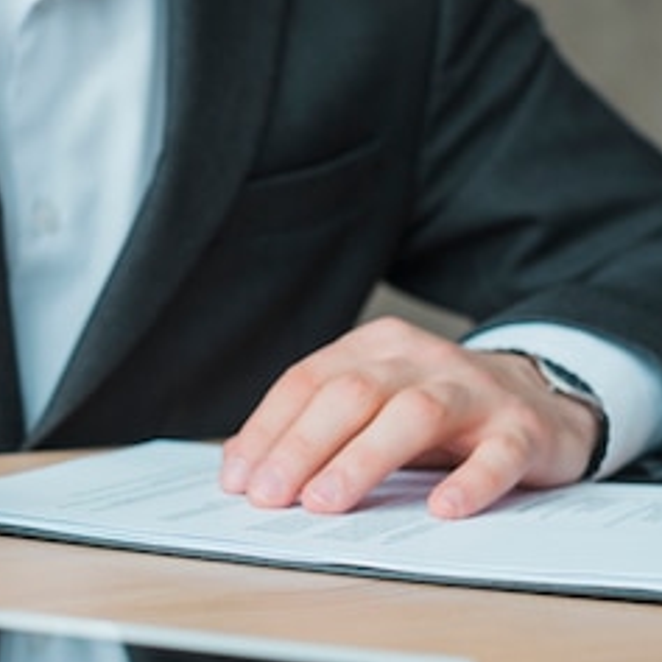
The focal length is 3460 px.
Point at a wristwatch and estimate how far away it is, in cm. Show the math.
Position in the image: (582, 398)
Opposite edges: (532, 353), (607, 453)
Apparent span = √((607 - 532)² + (453 - 353)²) = 125 px
Real span ≈ 3.9 cm
Distance = focal length × real span / apparent span = 3460 × 3.9 / 125 = 108.0 cm
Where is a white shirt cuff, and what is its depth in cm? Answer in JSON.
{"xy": [610, 384], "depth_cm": 107.9}
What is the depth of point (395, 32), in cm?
136.6
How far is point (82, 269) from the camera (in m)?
1.302
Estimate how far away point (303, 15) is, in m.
1.341
